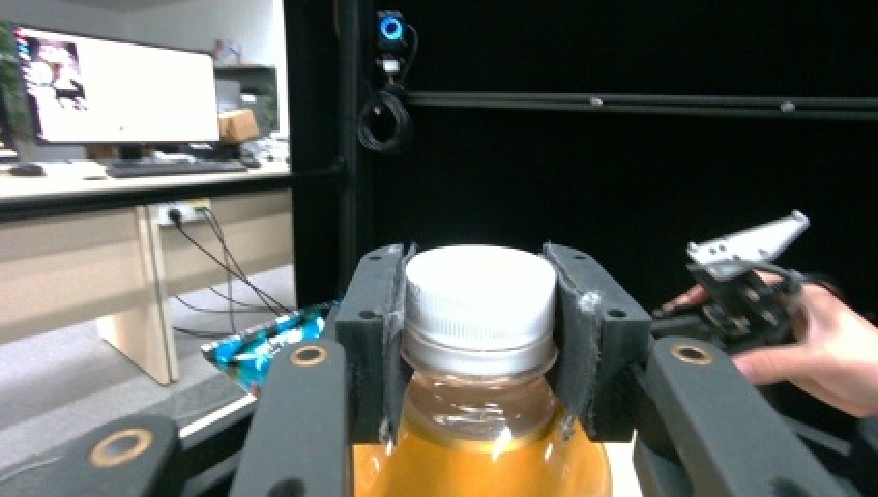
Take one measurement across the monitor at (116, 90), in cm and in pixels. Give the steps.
Actual size ≈ 35.2 cm
Opposite edges: (116, 40), (116, 143)
Apparent size = 143 - 40 = 103 px
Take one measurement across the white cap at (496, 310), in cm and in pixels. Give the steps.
Actual size ≈ 2.7 cm
Opposite edges: (407, 308), (552, 312)
Apparent size = √((552 - 407)² + (312 - 308)²) = 145 px
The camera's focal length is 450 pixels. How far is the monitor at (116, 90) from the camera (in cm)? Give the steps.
Depth = focal length · actual size / apparent size = 450 · 35.2 / 103 = 153.8 cm
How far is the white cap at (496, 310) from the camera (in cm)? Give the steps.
Depth = focal length · actual size / apparent size = 450 · 2.7 / 145 = 8.4 cm
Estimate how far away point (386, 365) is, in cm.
7.8
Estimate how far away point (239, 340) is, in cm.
32.3
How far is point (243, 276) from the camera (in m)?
1.713
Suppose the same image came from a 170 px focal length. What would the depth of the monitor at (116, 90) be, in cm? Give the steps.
Depth = focal length · actual size / apparent size = 170 · 35.2 / 103 = 58.1 cm
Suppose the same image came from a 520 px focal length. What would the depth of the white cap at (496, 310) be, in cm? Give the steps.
Depth = focal length · actual size / apparent size = 520 · 2.7 / 145 = 9.7 cm
